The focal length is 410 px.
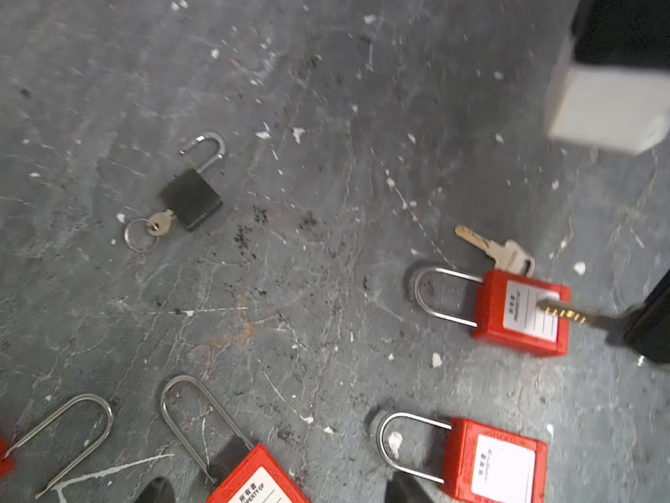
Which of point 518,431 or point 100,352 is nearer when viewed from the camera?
point 100,352

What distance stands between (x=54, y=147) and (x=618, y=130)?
12.15 inches

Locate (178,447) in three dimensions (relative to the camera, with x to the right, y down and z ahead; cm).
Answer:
(-9.0, 10.5, 21.9)

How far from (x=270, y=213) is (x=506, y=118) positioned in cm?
18.3

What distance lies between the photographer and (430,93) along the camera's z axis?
31.7 centimetres

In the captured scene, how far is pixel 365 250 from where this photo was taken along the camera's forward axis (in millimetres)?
272

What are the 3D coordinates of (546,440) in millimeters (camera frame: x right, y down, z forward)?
(119, 102, 250)

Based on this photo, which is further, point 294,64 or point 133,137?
point 294,64

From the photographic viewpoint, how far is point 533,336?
24.7cm

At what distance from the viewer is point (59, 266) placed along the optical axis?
24.0cm

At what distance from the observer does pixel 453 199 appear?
291mm

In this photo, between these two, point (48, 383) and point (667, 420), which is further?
point (667, 420)

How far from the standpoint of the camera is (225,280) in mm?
253

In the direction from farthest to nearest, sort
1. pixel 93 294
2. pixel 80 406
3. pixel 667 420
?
pixel 667 420
pixel 93 294
pixel 80 406

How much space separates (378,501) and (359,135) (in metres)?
0.219

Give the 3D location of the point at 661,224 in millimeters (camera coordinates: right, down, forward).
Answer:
(213, -15, 305)

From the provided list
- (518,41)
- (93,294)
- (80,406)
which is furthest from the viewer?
(518,41)

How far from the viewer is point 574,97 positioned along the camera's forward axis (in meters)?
0.129

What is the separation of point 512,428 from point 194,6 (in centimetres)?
35.3

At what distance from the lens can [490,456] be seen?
0.223m

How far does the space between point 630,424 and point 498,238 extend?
0.124 m

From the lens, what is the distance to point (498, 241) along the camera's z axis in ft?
0.938

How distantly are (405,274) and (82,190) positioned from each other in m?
0.222
